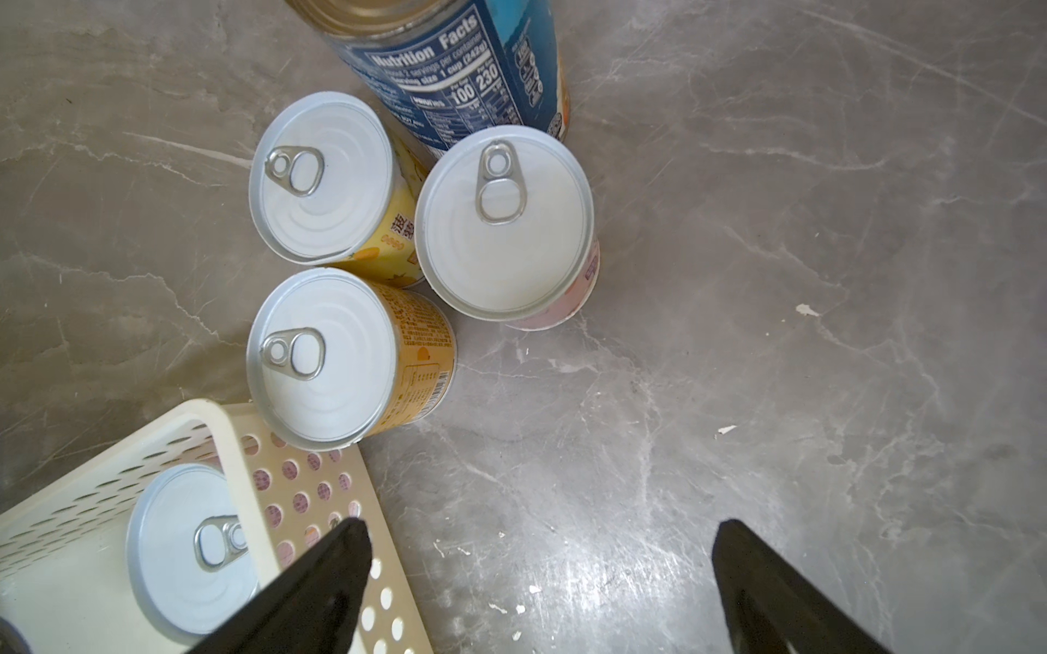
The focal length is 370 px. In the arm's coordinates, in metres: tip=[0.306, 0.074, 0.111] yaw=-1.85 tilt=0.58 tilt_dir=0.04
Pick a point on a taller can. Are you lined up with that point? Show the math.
Taller can: pixel (459, 62)
Spot straight below the gripper: (574, 446)
Offset right in the image ≈ -0.028 m
Offset up in the image ≈ 0.135 m
Image right, in the arm's axes = (cos(yaw), sin(yaw)) = (cos(-1.85), sin(-1.85)) = (-0.276, -0.961)
Image up, in the arm's axes = (-sin(yaw), cos(yaw)) = (0.961, -0.276)
Move = offset right × image right + offset up × image up = -0.028 × (-0.276, -0.961) + 0.135 × (0.961, -0.276) = (0.137, -0.010) m
Goal = tip + move = (0.306, 0.074) + (0.137, -0.010) = (0.443, 0.064) m
Distance to move = √(0.137² + (-0.010)²) = 0.137 m
Lined up (within 0.02 m)? 0.137 ≥ 0.02, so no
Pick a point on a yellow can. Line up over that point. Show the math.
Yellow can: pixel (336, 175)
Spot straight below the gripper: (574, 446)
Offset right in the image ≈ -0.102 m
Offset up in the image ≈ 0.121 m
Image right, in the arm's axes = (cos(yaw), sin(yaw)) = (cos(-1.85), sin(-1.85)) = (-0.276, -0.961)
Image up, in the arm's axes = (-sin(yaw), cos(yaw)) = (0.961, -0.276)
Move = offset right × image right + offset up × image up = -0.102 × (-0.276, -0.961) + 0.121 × (0.961, -0.276) = (0.144, 0.065) m
Goal = tip + move = (0.306, 0.074) + (0.144, 0.065) = (0.450, 0.139) m
Distance to move = √(0.144² + 0.065²) = 0.158 m
Already lined up (within 0.02 m)? 0.158 ≥ 0.02, so no
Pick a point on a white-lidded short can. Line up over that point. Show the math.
White-lidded short can: pixel (503, 216)
Spot straight below the gripper: (574, 446)
Offset right in the image ≈ -0.023 m
Offset up in the image ≈ 0.098 m
Image right, in the arm's axes = (cos(yaw), sin(yaw)) = (cos(-1.85), sin(-1.85)) = (-0.276, -0.961)
Image up, in the arm's axes = (-sin(yaw), cos(yaw)) = (0.961, -0.276)
Move = offset right × image right + offset up × image up = -0.023 × (-0.276, -0.961) + 0.098 × (0.961, -0.276) = (0.101, -0.005) m
Goal = tip + move = (0.306, 0.074) + (0.101, -0.005) = (0.407, 0.069) m
Distance to move = √(0.101² + (-0.005)²) = 0.101 m
Already lined up (within 0.02 m)? 0.101 ≥ 0.02, so no
